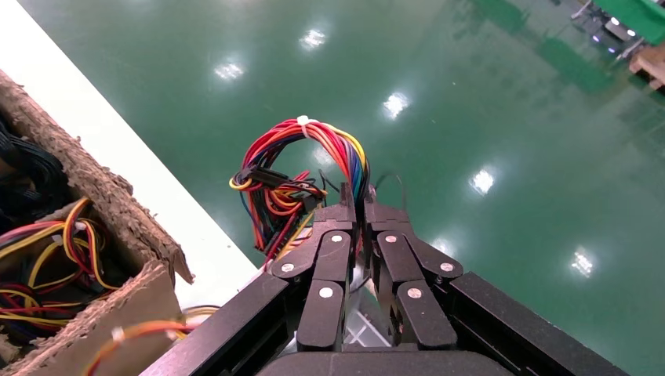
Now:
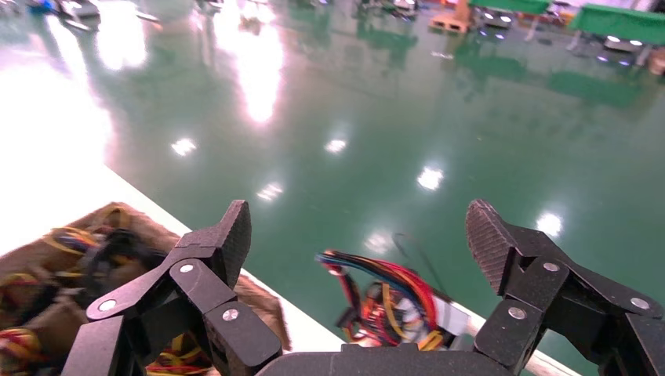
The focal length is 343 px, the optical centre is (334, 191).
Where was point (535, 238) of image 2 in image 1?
on the gripper
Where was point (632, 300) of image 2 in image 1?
on the gripper
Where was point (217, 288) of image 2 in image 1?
on the gripper
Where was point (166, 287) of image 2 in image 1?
on the gripper
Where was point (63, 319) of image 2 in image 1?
out of view
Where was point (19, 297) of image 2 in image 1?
out of view
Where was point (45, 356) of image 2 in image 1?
out of view
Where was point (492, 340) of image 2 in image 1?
on the gripper
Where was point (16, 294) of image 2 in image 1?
out of view
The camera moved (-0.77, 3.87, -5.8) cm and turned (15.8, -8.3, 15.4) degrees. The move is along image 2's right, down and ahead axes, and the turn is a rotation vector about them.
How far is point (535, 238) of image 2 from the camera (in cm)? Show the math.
Match in image 1: it moves with the camera, so can't triangulate
Depth by eye ≈ 11.5 cm
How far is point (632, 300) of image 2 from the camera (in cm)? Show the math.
Match in image 1: it moves with the camera, so can't triangulate
Depth by eye ≈ 8.8 cm
